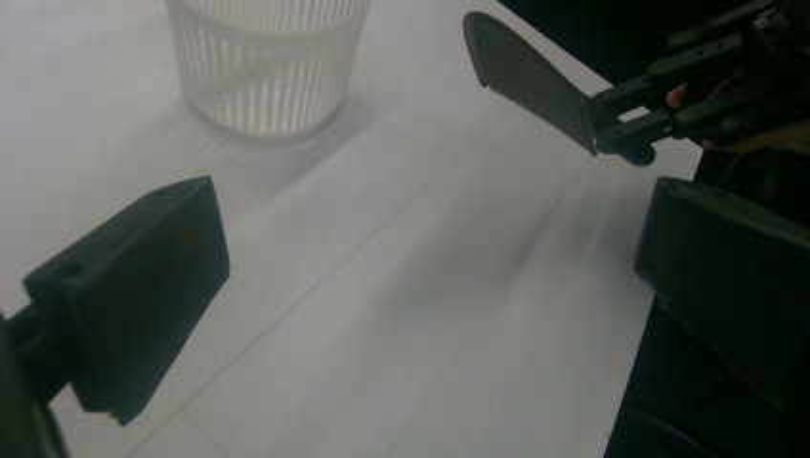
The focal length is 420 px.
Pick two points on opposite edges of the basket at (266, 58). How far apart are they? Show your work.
True size ~ 11.1 cm
Edge pixels: (178, 69), (350, 69)
Size in the image = 350 - 178 = 172 px
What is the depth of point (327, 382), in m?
0.224
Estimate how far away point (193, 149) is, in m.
0.273
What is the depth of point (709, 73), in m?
0.253
